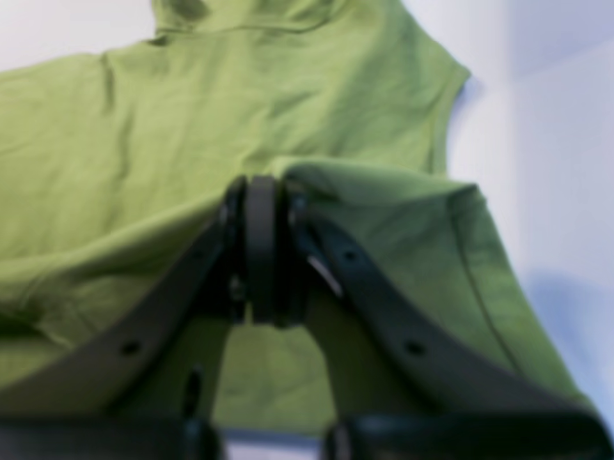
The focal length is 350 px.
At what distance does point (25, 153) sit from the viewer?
9.90 inches

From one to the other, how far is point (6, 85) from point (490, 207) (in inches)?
15.16

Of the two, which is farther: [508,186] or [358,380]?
[508,186]

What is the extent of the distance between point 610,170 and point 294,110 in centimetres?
19.1

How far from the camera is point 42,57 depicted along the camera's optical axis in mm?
286

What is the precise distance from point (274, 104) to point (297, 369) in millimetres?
177

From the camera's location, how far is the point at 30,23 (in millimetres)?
302

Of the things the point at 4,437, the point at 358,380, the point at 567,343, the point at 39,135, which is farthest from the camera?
the point at 39,135

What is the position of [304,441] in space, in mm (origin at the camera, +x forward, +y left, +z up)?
(170, 2, -102)

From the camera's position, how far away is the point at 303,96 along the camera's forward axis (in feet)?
0.82

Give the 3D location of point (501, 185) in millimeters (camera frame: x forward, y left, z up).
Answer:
(215, -112, 26)

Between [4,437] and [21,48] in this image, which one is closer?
[4,437]

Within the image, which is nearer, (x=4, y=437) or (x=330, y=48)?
(x=4, y=437)

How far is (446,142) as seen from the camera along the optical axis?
0.744 feet

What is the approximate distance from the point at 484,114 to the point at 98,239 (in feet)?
0.86

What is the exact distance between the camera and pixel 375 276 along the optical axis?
0.08m

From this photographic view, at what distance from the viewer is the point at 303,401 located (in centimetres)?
17.4

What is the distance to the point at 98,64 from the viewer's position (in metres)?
0.28

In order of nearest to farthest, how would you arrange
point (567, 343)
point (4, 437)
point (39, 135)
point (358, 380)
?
point (4, 437) → point (358, 380) → point (567, 343) → point (39, 135)

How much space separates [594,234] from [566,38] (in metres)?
0.14

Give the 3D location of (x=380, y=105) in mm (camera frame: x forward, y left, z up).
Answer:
(241, -48, 83)

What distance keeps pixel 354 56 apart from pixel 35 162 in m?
0.25

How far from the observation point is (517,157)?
220 mm
